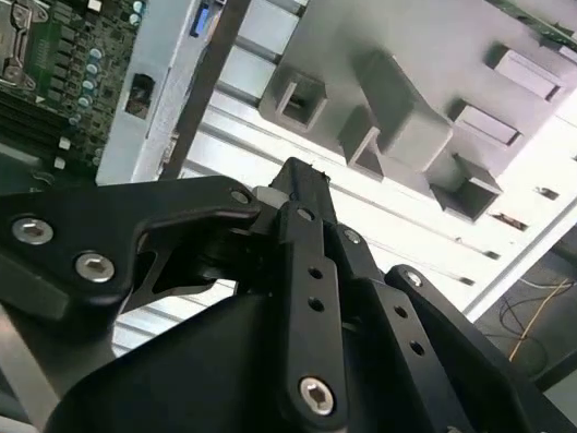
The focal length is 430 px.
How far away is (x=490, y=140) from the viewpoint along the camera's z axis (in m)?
0.354

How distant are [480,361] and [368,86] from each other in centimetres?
25.4

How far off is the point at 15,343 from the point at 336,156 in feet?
1.097

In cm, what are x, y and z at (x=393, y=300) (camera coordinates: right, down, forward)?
(2.4, 1.9, 10.2)

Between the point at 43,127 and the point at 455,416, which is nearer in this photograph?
the point at 455,416

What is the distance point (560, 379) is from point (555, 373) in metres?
0.028

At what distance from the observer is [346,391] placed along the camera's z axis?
0.231ft

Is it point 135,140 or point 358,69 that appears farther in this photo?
point 358,69

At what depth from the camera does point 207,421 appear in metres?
0.062

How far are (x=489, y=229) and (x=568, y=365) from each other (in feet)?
5.432

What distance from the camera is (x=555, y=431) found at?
0.088 m

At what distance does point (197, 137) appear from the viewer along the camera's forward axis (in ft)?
1.222

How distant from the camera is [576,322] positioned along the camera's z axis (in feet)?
5.311

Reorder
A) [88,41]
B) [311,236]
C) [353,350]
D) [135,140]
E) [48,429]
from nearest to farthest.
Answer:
[48,429], [353,350], [311,236], [135,140], [88,41]

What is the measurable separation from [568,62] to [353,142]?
0.171m

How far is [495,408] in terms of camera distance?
9.5 cm

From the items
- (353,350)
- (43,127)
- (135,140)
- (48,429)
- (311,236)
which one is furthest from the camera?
(43,127)

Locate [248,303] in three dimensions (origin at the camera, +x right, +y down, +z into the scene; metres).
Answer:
(-0.008, 0.018, 0.089)

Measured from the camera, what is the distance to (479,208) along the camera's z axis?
365 millimetres

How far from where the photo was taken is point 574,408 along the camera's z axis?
1.663 metres

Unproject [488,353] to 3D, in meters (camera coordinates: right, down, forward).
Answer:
(0.047, 0.033, 0.104)

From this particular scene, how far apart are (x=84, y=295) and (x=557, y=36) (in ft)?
1.147

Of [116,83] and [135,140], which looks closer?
[135,140]
